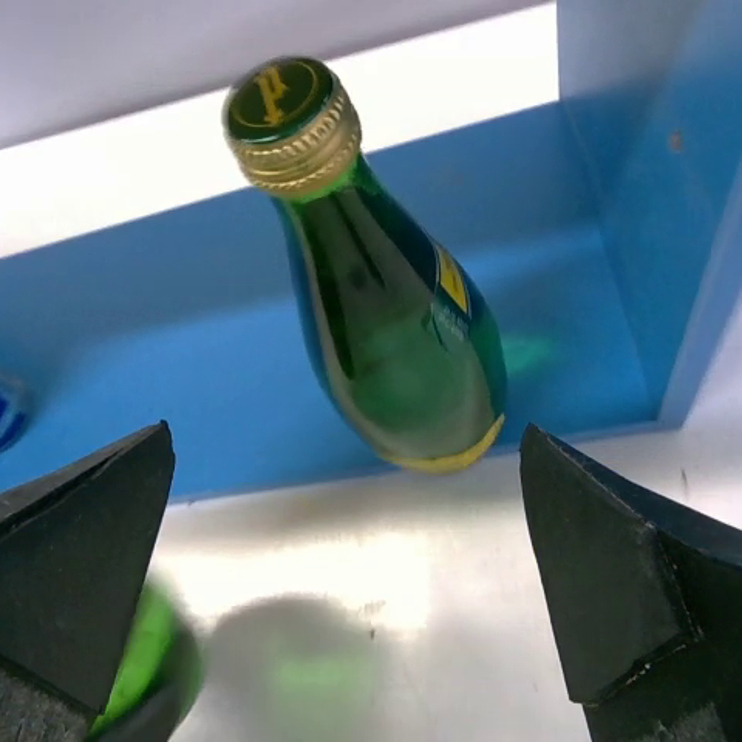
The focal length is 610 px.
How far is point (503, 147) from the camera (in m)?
0.350
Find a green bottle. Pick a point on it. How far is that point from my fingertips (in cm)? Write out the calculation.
Where the fingertips would meet: pixel (343, 442), depth ≈ 14.9 cm
Green bottle: pixel (402, 339), depth ≈ 18.9 cm
Ahead = object depth − fingertip depth = 18.9 − 14.9 = 4.0 cm
Right of the fingertips ≈ 1.7 cm
Down from the fingertips ≈ -2.7 cm
Total distance = √(ahead² + right² + down²) = √(4.0² + 1.7² + (-2.7)²) = 5.1 cm
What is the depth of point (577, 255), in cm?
30.3
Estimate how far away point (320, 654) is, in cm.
26.7
